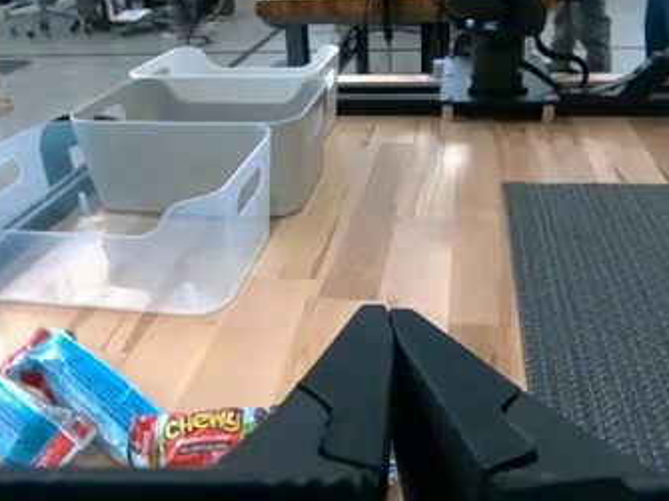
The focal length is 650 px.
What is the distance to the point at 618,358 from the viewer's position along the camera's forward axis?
0.354 meters

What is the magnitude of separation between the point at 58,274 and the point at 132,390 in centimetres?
14.5

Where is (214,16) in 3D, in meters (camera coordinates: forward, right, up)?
(5.124, -0.962, 1.875)

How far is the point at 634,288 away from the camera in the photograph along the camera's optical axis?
0.411 m

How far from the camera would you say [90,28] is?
525.4 centimetres

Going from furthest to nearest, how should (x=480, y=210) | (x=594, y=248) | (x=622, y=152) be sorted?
(x=622, y=152), (x=480, y=210), (x=594, y=248)

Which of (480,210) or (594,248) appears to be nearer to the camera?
(594,248)

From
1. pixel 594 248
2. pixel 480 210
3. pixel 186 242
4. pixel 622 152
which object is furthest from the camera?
pixel 622 152

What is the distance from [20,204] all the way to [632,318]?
0.438 meters

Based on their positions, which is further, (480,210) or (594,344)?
(480,210)

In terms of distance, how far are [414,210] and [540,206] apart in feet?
0.332

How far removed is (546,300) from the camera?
1.332 feet

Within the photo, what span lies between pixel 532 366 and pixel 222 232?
0.645ft

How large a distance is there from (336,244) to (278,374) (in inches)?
5.91

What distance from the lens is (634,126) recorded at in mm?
675

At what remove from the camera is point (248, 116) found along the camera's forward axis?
628mm

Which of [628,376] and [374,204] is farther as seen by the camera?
[374,204]

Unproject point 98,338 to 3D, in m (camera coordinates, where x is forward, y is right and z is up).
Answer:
(0.395, -0.143, -0.053)

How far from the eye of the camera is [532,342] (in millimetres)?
371

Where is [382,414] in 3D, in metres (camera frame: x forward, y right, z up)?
(0.070, 0.005, -0.018)

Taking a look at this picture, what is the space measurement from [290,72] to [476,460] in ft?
1.961

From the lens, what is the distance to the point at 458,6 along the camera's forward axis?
2.233 feet

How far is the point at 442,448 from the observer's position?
72 millimetres
